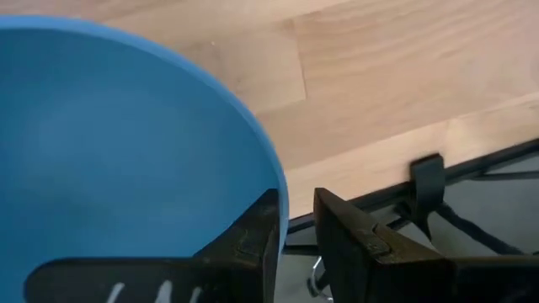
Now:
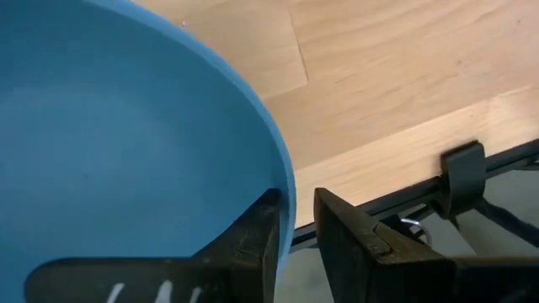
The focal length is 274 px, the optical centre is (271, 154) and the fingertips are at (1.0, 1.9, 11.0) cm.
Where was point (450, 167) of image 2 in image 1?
[416, 174]
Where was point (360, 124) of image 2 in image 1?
[344, 134]
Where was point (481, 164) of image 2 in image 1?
[441, 173]
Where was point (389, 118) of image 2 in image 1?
[369, 130]
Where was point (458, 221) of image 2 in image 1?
[422, 221]
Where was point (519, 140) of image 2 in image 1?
[472, 154]
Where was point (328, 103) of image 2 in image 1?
[319, 115]
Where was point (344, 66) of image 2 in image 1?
[336, 86]
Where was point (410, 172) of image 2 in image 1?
[383, 177]
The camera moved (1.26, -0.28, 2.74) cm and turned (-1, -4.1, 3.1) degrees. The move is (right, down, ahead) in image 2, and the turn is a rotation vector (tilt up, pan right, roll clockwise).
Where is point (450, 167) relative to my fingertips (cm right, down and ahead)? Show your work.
Match in image 1: (416, 174)
Lens distortion: small
With the camera's turn undone = (416, 174) rotated by (1, 4.1, -3.1) degrees = (443, 161)
Shift in x = 443 - 450 = -7 px, too small to triangulate
Depth by eye ≈ 17.6 cm
Right of the camera = (x - centre x) * depth / focal length = (450 - 271) * 17.6 / 274 = 11.5 cm
Down from the camera = (y - centre y) * depth / focal length = (167 - 154) * 17.6 / 274 = 0.8 cm
From the fingertips = (right, down, depth) - fingertips = (11.5, 0.8, 17.6) - (1.0, 1.9, 11.0) = (10.5, -1.1, 6.6) cm
Between the fingers? no
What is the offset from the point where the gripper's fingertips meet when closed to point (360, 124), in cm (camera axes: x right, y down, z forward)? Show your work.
Match in image 1: (344, 134)
Lens distortion: small
With the camera's turn undone = (344, 134) rotated by (1, 4.1, -3.1) degrees = (364, 124)
Shift in x = 364 - 360 = 4 px, too small to triangulate
Depth by eye ≈ 15.8 cm
Right of the camera = (x - centre x) * depth / focal length = (360 - 271) * 15.8 / 274 = 5.1 cm
Down from the camera = (y - centre y) * depth / focal length = (124 - 154) * 15.8 / 274 = -1.7 cm
From the fingertips = (right, down, depth) - fingertips = (5.1, -1.7, 15.8) - (1.0, 1.9, 11.0) = (4.1, -3.6, 4.8) cm
Between the fingers? no
